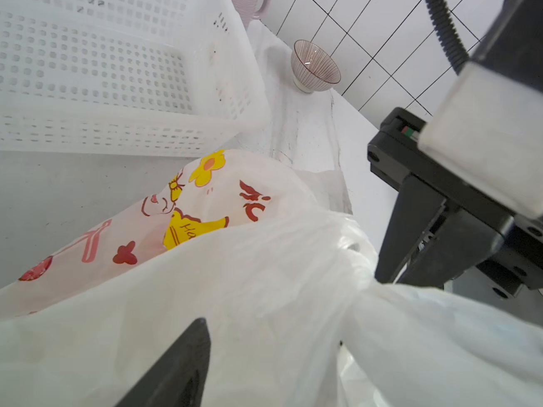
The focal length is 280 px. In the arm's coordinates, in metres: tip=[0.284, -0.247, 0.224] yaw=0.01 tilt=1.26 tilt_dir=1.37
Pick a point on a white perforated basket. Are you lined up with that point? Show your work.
White perforated basket: pixel (62, 43)
Spot straight below the gripper: (167, 391)
Offset right in the image ~ -0.214 m
Offset up in the image ~ 0.303 m
Image right, in the arm's axes = (cos(yaw), sin(yaw)) = (cos(0.01), sin(0.01)) = (1.000, 0.010)
Image up, in the arm's axes = (-sin(yaw), cos(yaw)) = (-0.010, 1.000)
Move = offset right * image right + offset up * image up = -0.214 * (1.000, 0.010) + 0.303 * (-0.010, 1.000) = (-0.217, 0.301) m
Target = tip + move = (0.284, -0.247) + (-0.217, 0.301) = (0.067, 0.054) m
Distance to move = sqrt((-0.217)**2 + 0.301**2) = 0.371 m
Lined up (within 0.02 m)? 0.371 >= 0.02, so no
